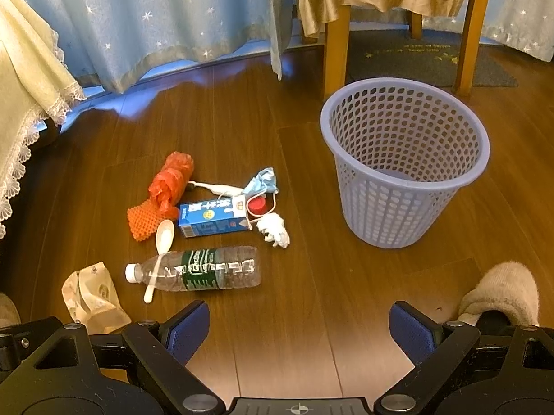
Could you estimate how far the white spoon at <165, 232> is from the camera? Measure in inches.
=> roughly 23.5 inches
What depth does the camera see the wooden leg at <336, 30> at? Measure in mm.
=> roughly 630 millimeters
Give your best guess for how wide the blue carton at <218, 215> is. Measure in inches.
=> roughly 2.4 inches
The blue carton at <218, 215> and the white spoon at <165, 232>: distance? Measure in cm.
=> roughly 11.0 centimeters
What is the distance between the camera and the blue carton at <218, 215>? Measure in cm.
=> roughly 58.3 centimeters
